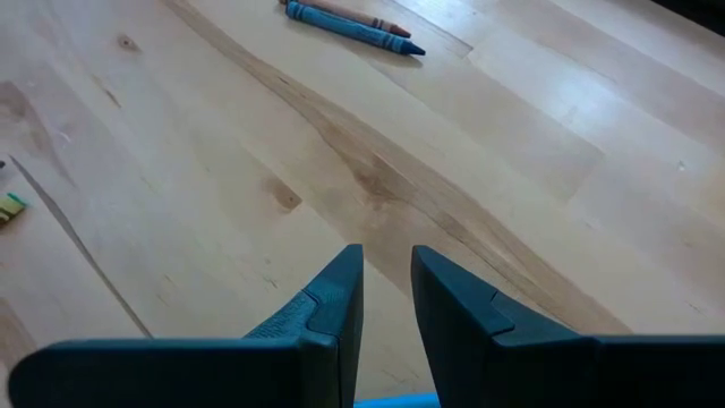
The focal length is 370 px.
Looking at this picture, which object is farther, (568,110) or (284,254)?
(568,110)

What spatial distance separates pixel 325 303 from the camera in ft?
0.229

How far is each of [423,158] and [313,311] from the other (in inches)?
5.49

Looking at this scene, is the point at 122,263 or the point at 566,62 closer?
the point at 122,263

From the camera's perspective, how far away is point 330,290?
75 mm

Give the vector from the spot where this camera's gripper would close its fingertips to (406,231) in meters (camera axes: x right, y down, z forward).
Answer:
(0.010, -0.005, 0.066)

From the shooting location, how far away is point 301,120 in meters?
0.201

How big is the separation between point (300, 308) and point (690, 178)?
223mm

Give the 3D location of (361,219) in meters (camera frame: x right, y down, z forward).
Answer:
(-0.001, 0.008, 0.177)

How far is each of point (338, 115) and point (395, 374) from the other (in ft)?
0.434

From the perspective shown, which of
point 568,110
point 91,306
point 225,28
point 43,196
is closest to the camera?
point 91,306

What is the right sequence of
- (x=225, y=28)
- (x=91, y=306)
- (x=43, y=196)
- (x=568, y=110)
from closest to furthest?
(x=91, y=306), (x=43, y=196), (x=568, y=110), (x=225, y=28)

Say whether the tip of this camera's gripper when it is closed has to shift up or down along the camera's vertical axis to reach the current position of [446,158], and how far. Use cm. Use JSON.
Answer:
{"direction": "up", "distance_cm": 4.2}

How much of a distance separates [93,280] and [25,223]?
0.048 metres

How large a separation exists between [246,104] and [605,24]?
0.776 ft

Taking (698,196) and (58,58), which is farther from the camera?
(58,58)

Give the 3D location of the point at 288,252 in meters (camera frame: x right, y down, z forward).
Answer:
(-0.034, 0.022, 0.169)

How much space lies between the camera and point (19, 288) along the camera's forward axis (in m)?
0.158

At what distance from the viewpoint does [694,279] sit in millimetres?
168

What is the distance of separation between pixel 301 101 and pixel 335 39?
5.3 cm

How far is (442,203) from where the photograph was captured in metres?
0.182

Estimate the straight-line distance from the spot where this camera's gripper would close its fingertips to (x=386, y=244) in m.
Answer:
0.063

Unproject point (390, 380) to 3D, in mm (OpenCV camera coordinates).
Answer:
(11, 70, 147)

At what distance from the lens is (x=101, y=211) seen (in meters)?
0.175

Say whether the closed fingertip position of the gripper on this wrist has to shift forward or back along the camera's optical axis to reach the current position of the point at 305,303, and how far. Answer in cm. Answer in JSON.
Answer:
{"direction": "back", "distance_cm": 3.9}

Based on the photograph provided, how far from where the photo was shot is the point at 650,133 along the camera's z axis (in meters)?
0.204

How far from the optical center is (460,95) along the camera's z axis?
212mm
